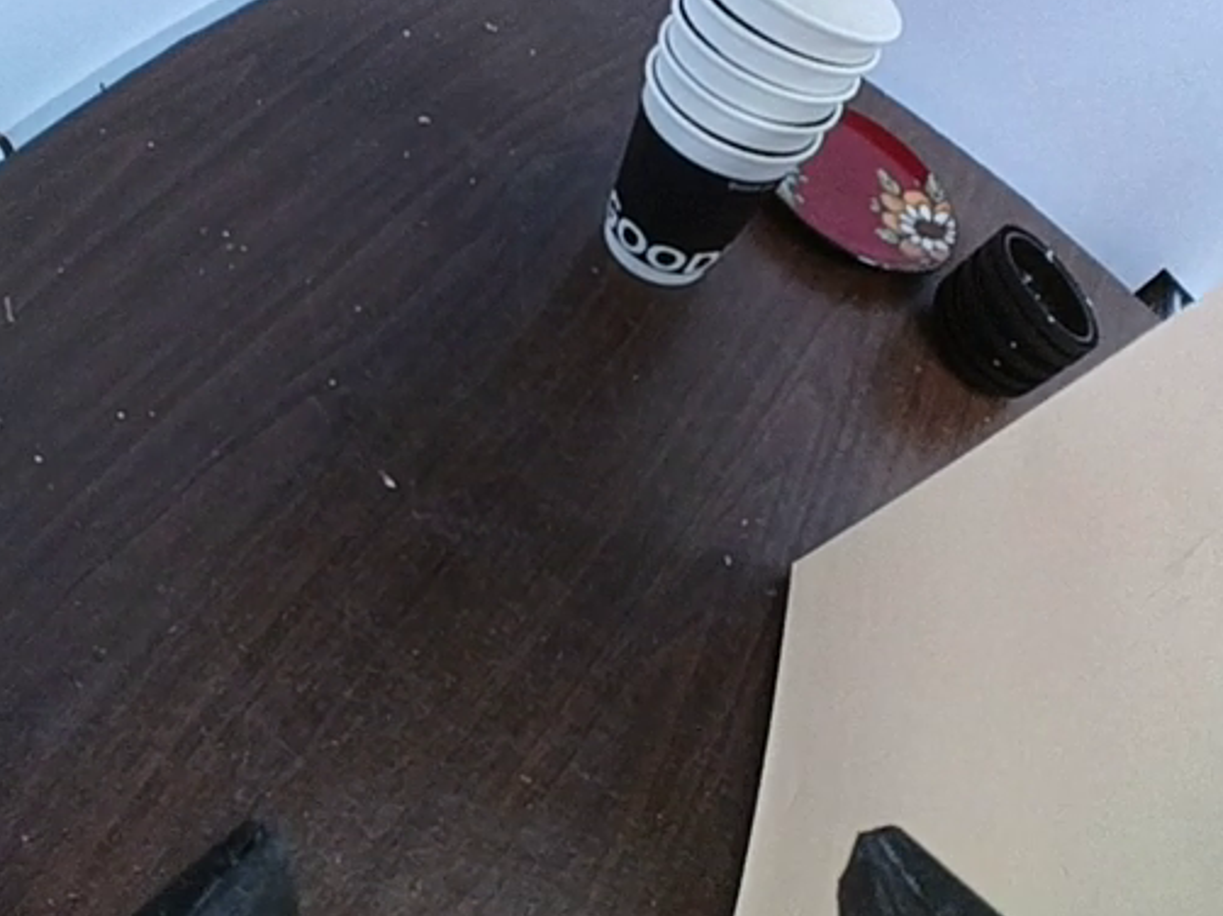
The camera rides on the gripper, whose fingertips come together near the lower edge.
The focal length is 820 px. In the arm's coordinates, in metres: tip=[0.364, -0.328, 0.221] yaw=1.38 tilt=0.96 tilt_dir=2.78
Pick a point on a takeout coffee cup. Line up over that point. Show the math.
Takeout coffee cup: pixel (690, 191)
Spot straight below the gripper: (436, 873)
Gap right in the picture ≈ 0.087 m
Gap up in the picture ≈ 0.278 m
Picture right, in the arm's axes = (cos(yaw), sin(yaw)) = (cos(1.38), sin(1.38)) = (0.190, 0.982)
Picture up, in the arm's axes = (-sin(yaw), cos(yaw)) = (-0.982, 0.190)
Move = gap right × picture right + gap up × picture up = 0.087 × (0.190, 0.982) + 0.278 × (-0.982, 0.190) = (-0.256, 0.138) m
Target = tip + move = (0.364, -0.328) + (-0.256, 0.138) = (0.108, -0.190) m
Distance to move = √((-0.256)² + 0.138²) = 0.291 m
Already lined up (within 0.02 m)? 0.291 ≥ 0.02, so no
